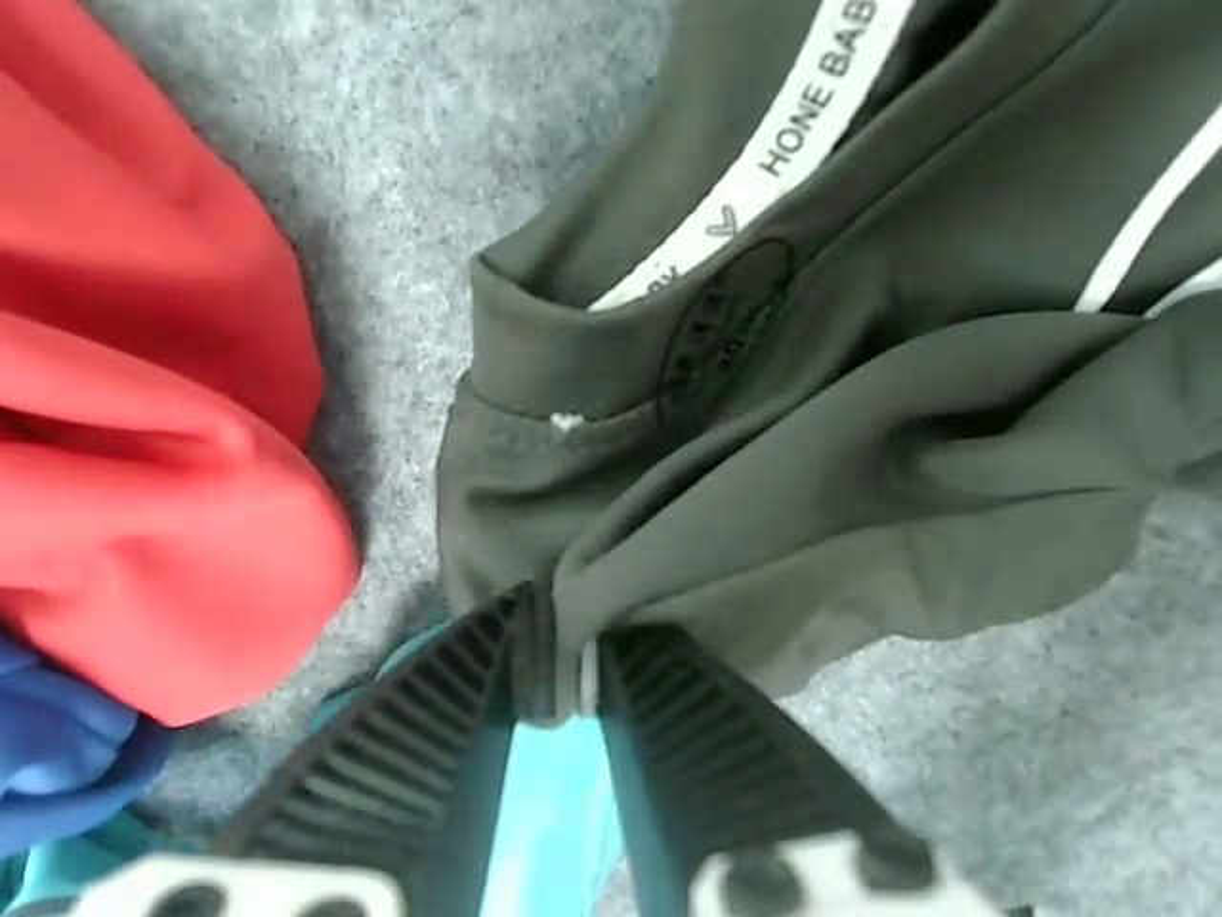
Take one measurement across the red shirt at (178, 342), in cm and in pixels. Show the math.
Actual size: about 10.3 cm
Edges: (178, 117), (178, 725)
Apparent size = 725 - 117 = 608 px
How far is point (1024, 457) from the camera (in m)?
0.143
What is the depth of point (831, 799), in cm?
8.5
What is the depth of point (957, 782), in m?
0.200
